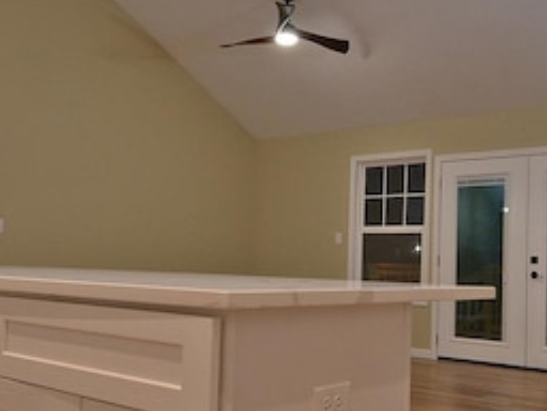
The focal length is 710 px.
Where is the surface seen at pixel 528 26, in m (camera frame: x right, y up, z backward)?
(2.04, 1.42, -5.65)

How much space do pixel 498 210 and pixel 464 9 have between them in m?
1.96

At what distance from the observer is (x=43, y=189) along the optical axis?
6.33 meters

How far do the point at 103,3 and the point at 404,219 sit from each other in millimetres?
3689

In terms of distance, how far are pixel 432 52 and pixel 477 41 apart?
44 cm

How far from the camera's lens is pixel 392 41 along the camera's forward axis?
250 inches

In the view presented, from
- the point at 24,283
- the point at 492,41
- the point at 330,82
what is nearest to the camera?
the point at 24,283

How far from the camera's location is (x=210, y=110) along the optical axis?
315 inches

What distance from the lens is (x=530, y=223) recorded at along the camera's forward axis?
6.41 m

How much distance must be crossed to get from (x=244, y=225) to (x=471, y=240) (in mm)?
2766

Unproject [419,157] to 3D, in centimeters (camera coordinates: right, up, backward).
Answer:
(150, 48, -721)

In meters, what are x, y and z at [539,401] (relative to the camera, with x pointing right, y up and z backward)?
(1.87, -1.37, -4.86)

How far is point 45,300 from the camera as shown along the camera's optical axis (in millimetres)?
1461

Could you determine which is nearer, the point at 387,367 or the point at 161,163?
the point at 387,367

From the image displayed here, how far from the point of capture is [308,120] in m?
7.90

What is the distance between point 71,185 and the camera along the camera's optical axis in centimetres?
655

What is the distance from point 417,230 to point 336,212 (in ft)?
3.24

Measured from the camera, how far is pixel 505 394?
16.6 feet

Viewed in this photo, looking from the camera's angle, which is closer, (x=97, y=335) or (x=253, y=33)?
(x=97, y=335)

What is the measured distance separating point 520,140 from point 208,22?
10.4ft

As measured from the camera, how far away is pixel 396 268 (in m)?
7.44

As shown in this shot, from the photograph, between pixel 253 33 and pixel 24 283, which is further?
pixel 253 33

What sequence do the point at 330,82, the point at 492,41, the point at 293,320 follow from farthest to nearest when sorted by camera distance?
1. the point at 330,82
2. the point at 492,41
3. the point at 293,320
